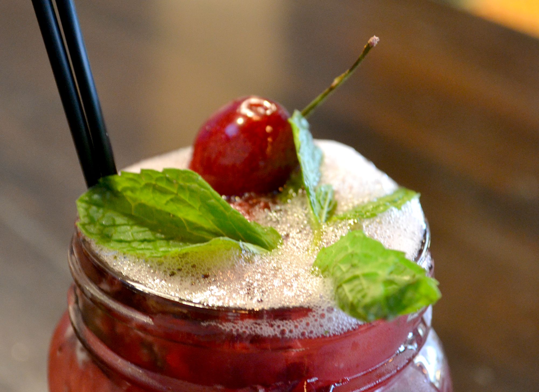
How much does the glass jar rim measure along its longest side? 6.6cm
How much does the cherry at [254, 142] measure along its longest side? 4.7cm
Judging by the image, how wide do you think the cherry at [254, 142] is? 2.0cm
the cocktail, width 6.7cm
